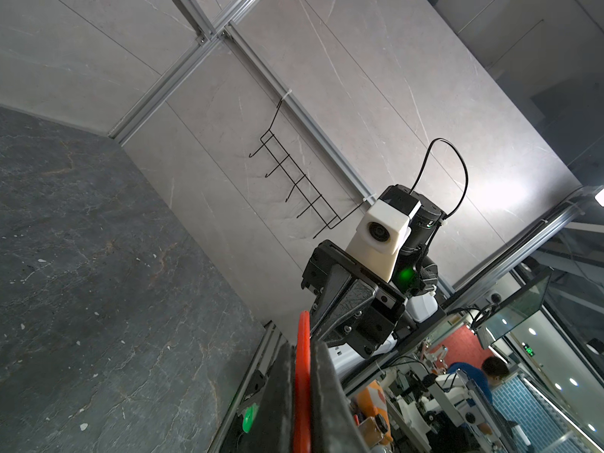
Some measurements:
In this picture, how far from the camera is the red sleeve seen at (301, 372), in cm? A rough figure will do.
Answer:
Approximately 8 cm.
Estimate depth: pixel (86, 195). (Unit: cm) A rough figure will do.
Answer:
53 cm or so.
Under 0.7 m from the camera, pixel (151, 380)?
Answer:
Yes.
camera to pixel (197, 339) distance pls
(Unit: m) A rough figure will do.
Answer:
Estimated at 0.53 m.
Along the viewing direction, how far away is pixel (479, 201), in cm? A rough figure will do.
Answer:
I'd estimate 73 cm.
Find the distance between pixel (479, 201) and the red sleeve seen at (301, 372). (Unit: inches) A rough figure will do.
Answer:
About 33 in apart.
